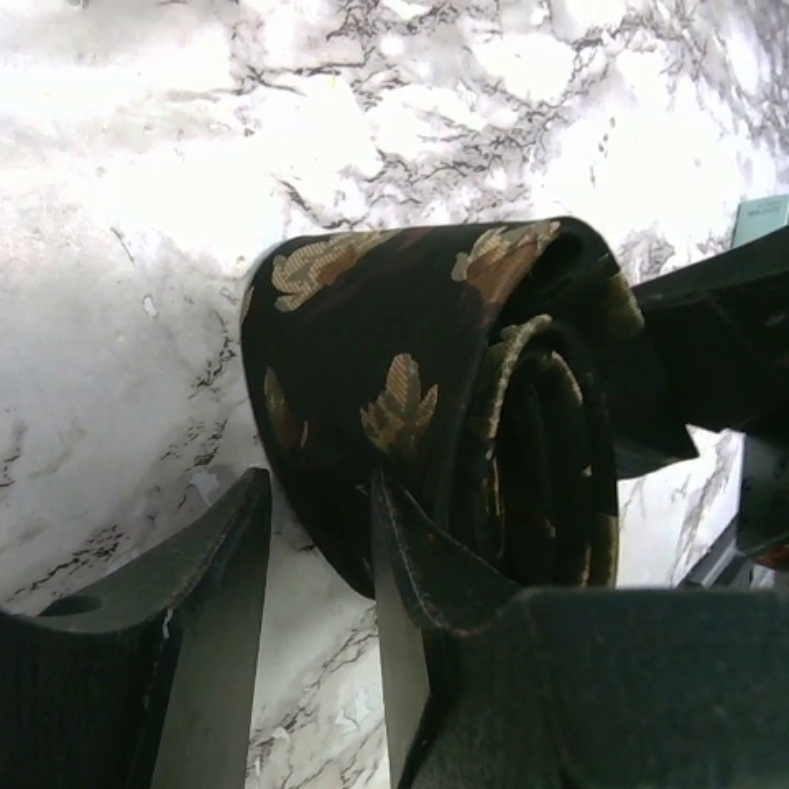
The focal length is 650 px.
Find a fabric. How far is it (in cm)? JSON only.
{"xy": [434, 354], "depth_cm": 12.5}
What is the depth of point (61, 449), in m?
0.132
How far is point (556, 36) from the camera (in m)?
0.264
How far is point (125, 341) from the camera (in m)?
0.140
